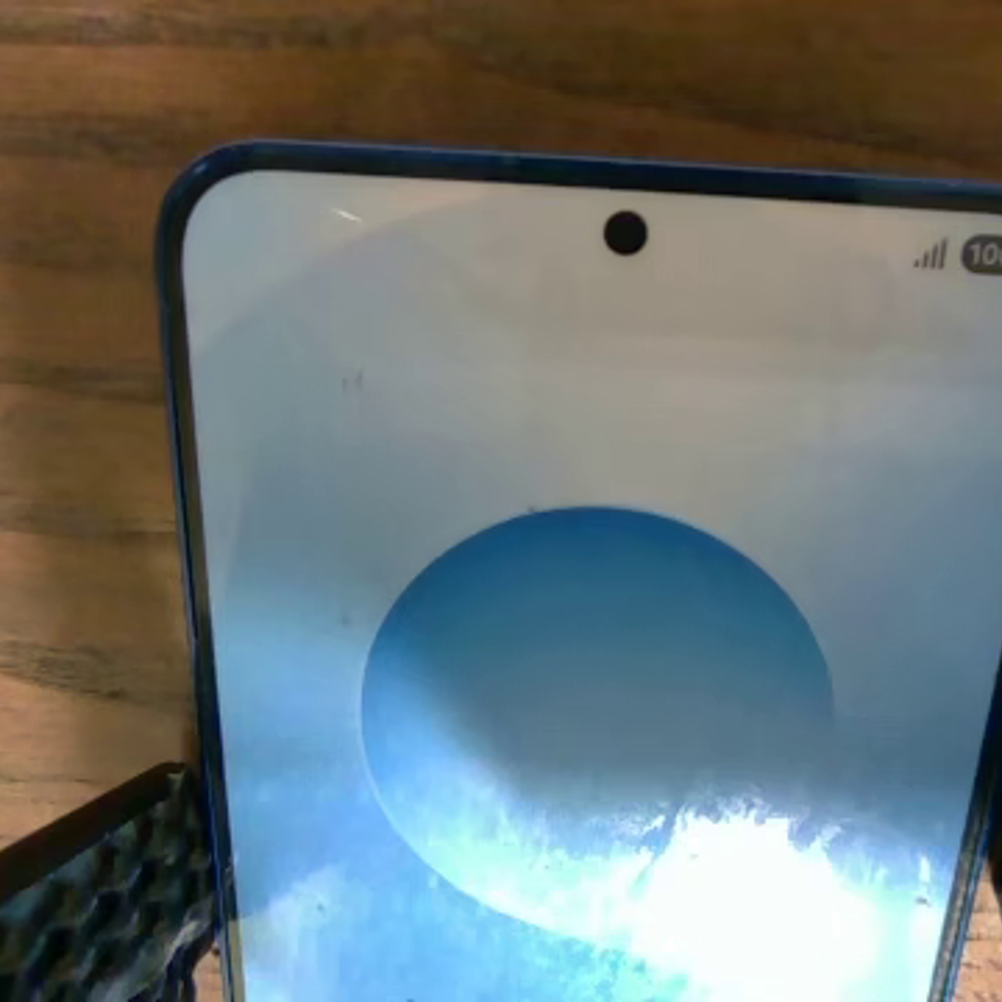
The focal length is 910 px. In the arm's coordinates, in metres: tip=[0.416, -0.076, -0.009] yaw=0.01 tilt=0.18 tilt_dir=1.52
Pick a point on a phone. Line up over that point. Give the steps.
Phone: pixel (624, 416)
Spot straight below the gripper: (608, 821)
Error right in the picture ≈ 0.001 m
Error up in the picture ≈ 0.045 m
Picture right, in the arm's axes = (cos(yaw), sin(yaw)) = (cos(0.01), sin(0.01)) = (1.000, 0.010)
Picture up, in the arm's axes = (-sin(yaw), cos(yaw)) = (-0.010, 1.000)
Move = error right × picture right + error up × picture up = 0.001 × (1.000, 0.010) + 0.045 × (-0.010, 1.000) = (0.001, 0.045) m
Target = tip + move = (0.416, -0.076) + (0.001, 0.045) = (0.417, -0.031) m
Length of the move = √(0.001² + 0.045²) = 0.045 m
Lined up before the move (within 0.02 m)? 0.045 ≥ 0.02, so no
